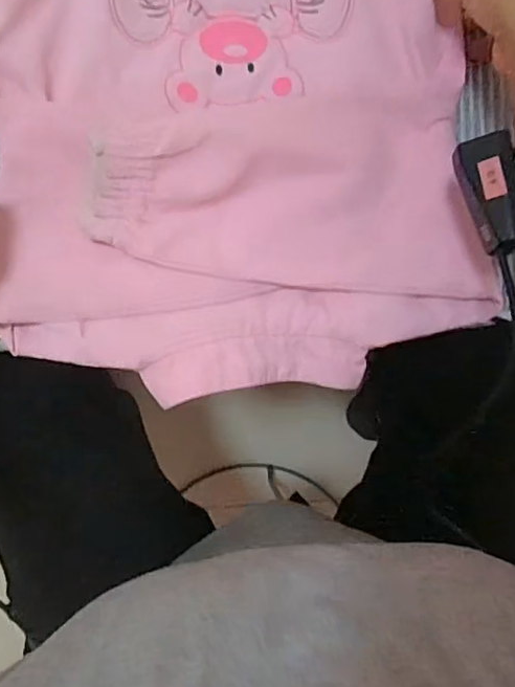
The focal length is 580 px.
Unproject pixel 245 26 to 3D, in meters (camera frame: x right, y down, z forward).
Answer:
(-0.010, -0.238, 0.430)

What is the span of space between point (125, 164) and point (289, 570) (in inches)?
11.31

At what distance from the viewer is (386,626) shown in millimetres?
266

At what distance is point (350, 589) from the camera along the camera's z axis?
11.49 inches

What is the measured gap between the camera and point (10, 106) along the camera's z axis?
40.2cm

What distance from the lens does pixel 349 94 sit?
0.427 m

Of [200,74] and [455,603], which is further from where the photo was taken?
[200,74]

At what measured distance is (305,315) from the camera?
418 millimetres

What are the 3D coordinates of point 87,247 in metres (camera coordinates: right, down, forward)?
(-0.122, -0.069, 0.406)

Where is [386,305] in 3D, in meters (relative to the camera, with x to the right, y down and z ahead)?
(0.093, -0.028, 0.425)

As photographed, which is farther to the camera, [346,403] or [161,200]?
[346,403]

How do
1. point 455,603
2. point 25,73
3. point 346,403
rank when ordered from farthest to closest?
point 346,403 → point 25,73 → point 455,603

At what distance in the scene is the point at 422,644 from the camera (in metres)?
0.254

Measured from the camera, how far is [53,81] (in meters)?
0.410

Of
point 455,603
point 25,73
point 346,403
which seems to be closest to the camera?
point 455,603

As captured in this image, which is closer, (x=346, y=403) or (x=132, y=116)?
(x=132, y=116)

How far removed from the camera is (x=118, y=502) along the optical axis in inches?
19.74

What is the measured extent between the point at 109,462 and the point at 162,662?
277 mm

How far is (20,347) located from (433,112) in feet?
1.150

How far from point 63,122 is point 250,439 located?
58.1 centimetres

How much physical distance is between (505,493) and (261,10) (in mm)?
438

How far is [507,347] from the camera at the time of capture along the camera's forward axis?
49.9cm

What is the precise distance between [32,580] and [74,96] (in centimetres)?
37.5
